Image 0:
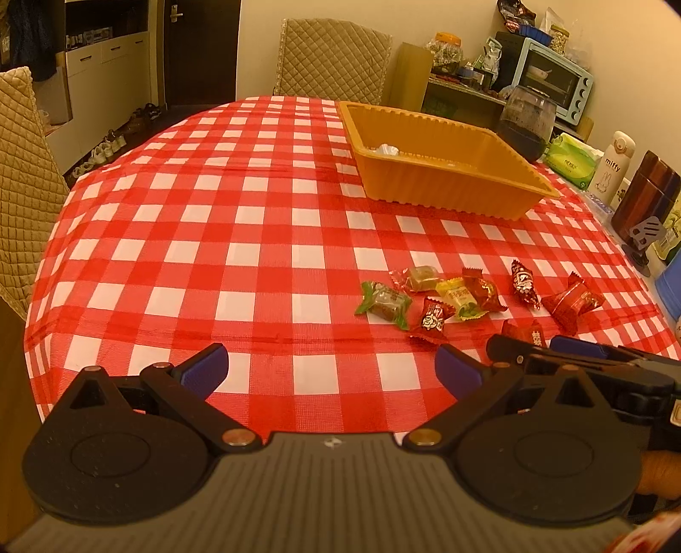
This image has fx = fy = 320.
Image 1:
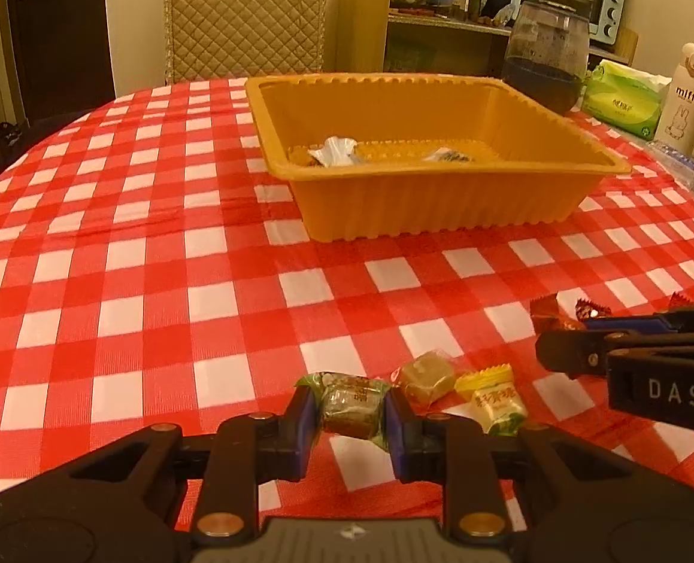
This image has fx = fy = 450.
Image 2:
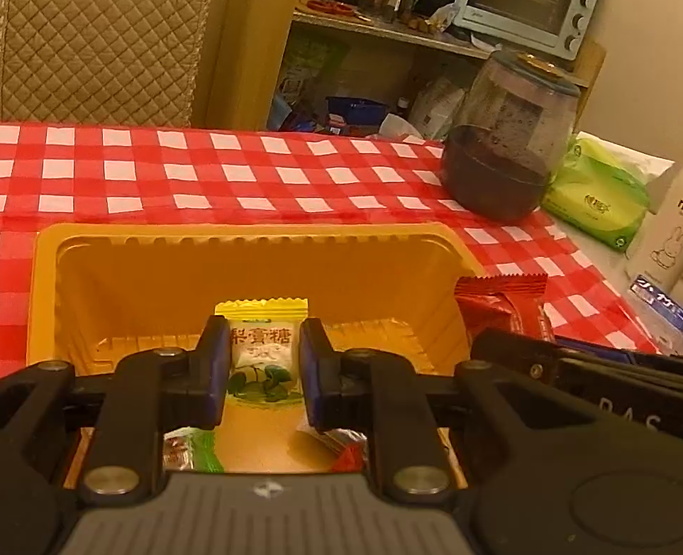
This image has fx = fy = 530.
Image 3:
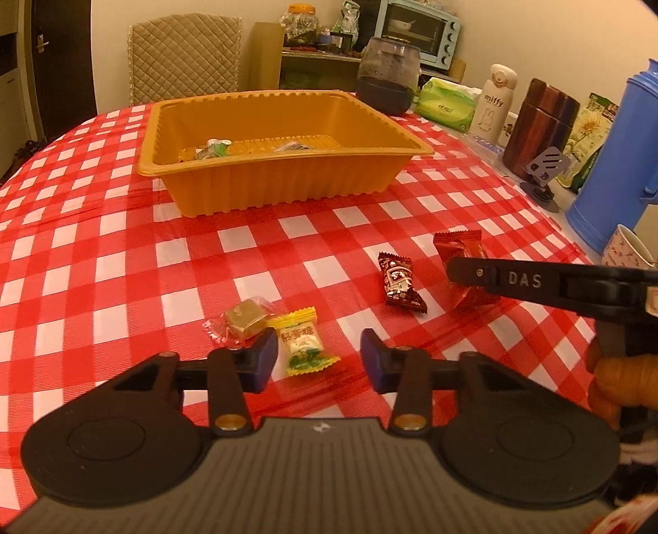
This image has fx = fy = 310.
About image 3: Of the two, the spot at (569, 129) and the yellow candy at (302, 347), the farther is the spot at (569, 129).
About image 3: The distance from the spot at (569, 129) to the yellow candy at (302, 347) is 0.599 m.
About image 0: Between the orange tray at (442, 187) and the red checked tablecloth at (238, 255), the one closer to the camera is the red checked tablecloth.
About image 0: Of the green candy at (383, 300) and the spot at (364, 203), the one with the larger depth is the spot at (364, 203).
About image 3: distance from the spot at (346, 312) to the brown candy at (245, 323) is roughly 0.070 m
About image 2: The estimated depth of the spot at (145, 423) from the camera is 0.075 m.
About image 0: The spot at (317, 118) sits 0.522 m from the camera.
